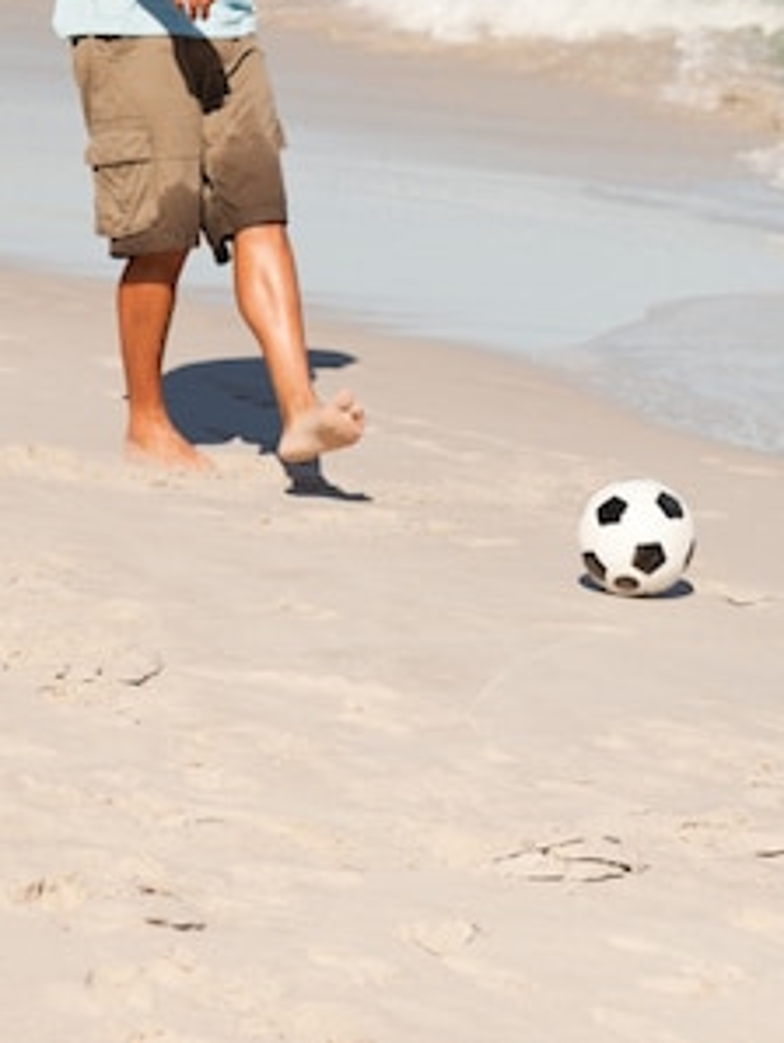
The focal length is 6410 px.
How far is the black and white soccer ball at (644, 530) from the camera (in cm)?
1215.6
